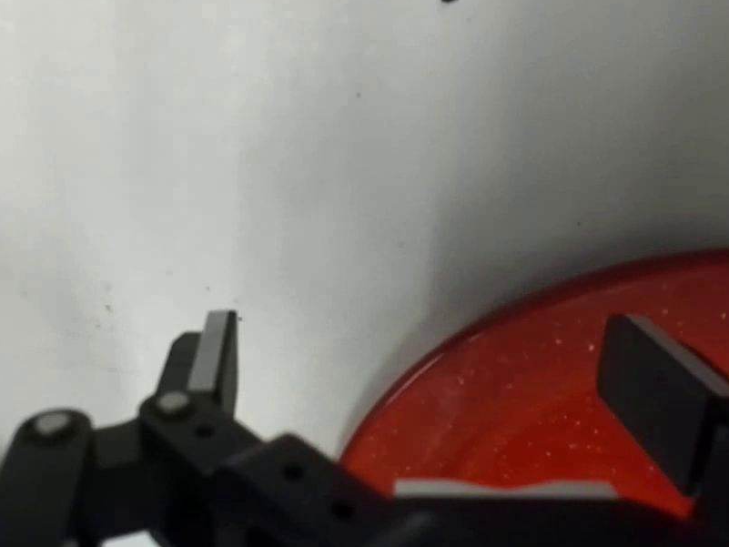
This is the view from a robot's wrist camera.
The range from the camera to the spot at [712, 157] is 20.2 centimetres.
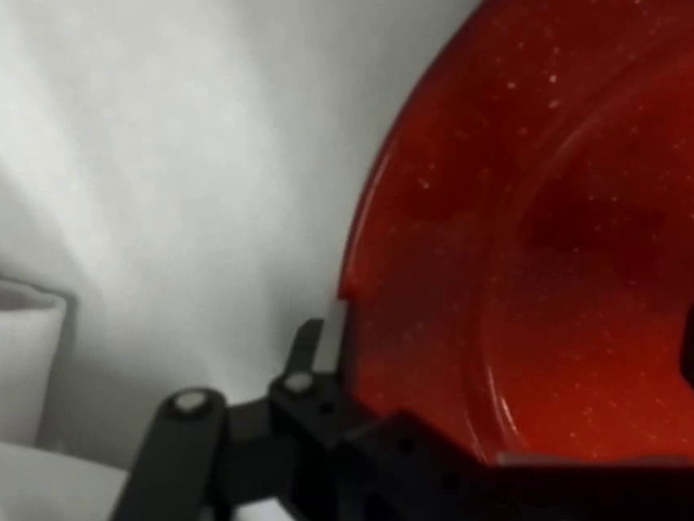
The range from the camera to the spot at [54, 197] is 18.5 centimetres.
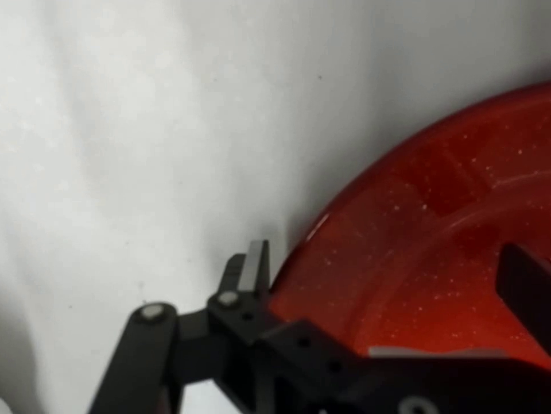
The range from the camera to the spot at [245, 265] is 14.1 centimetres.
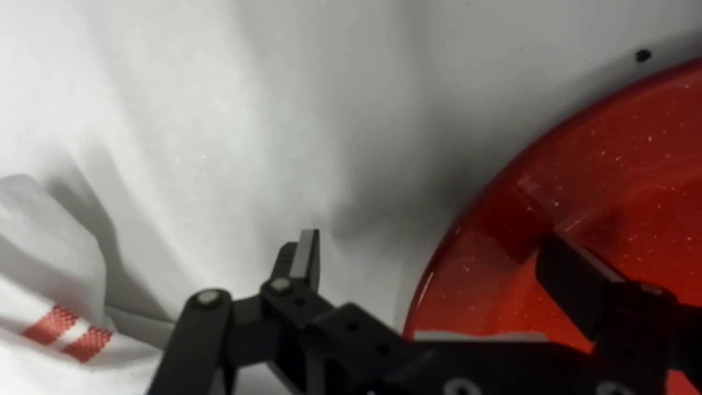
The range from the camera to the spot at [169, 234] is 18.0 centimetres.
